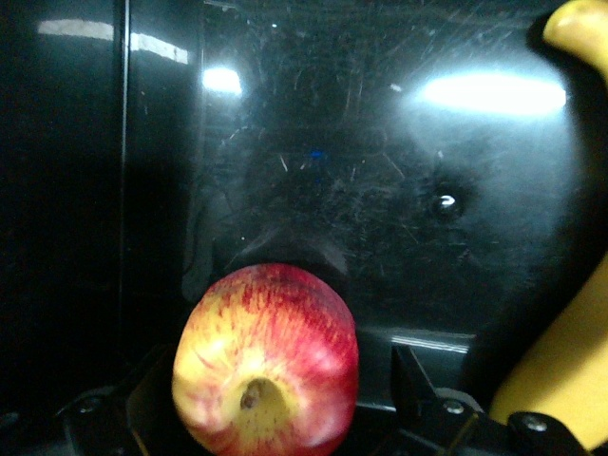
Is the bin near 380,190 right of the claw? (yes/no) yes
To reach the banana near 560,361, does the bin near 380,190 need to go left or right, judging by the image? right
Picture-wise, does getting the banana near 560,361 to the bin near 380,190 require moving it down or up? up
